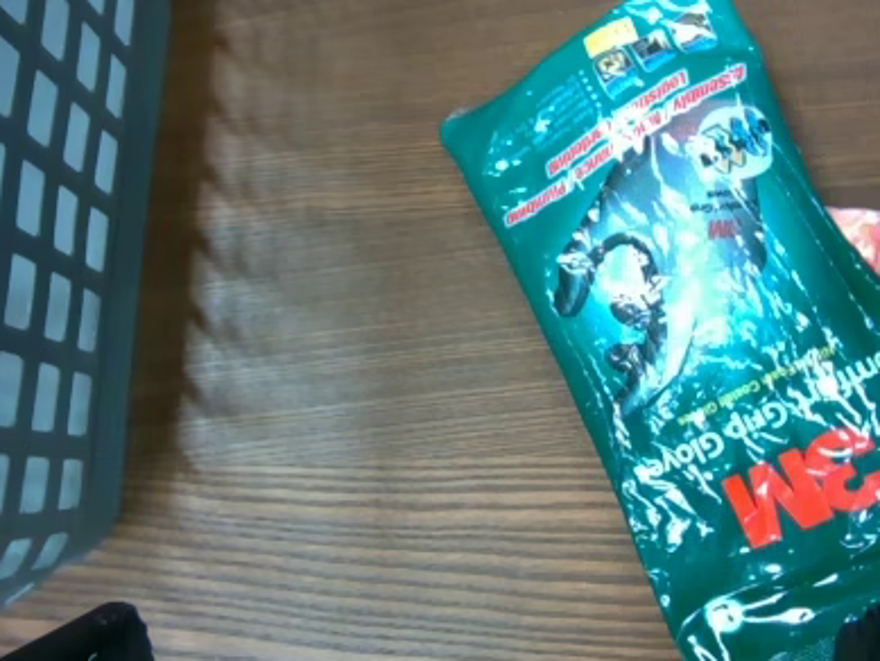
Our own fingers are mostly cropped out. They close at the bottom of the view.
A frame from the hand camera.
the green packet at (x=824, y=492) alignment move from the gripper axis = 12 cm right, 8 cm down
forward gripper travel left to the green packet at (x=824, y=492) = 16 cm
